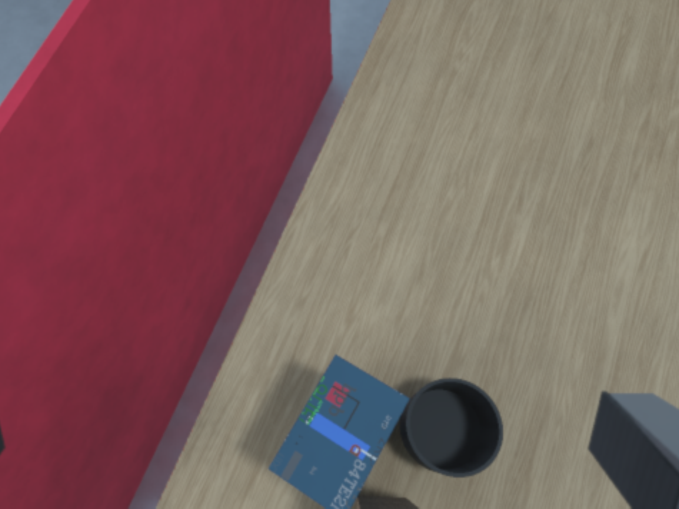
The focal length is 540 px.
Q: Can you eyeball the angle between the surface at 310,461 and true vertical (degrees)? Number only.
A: 90
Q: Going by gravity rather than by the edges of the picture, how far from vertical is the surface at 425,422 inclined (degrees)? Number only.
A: 90
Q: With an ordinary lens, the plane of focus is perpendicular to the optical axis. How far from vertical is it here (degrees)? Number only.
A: 70
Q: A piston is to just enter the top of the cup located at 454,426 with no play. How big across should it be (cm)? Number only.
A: 8
